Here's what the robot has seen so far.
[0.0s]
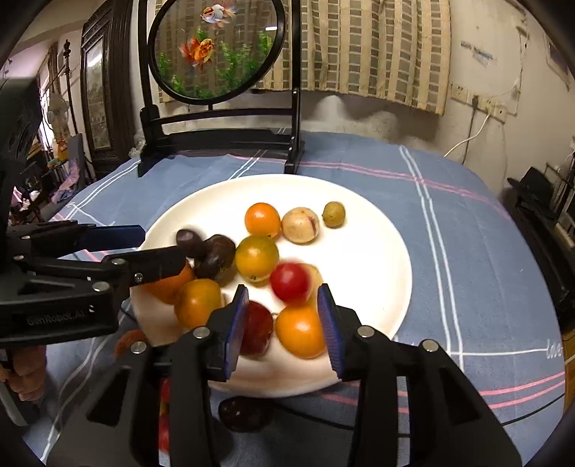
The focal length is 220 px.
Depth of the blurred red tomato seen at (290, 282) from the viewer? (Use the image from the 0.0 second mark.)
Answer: 0.138 metres
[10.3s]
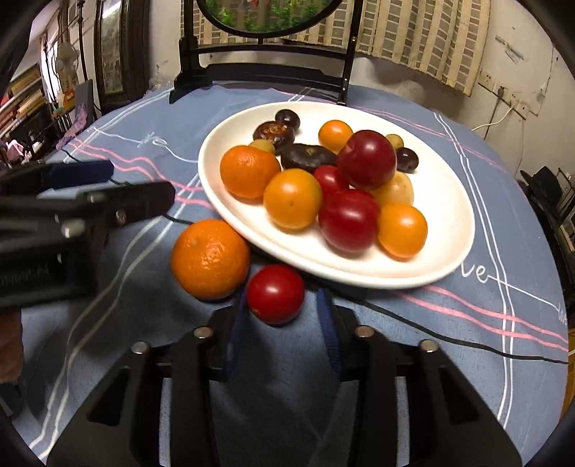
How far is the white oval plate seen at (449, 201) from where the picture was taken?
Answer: 0.170 metres
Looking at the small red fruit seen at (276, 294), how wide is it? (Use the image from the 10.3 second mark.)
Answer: 0.029 metres
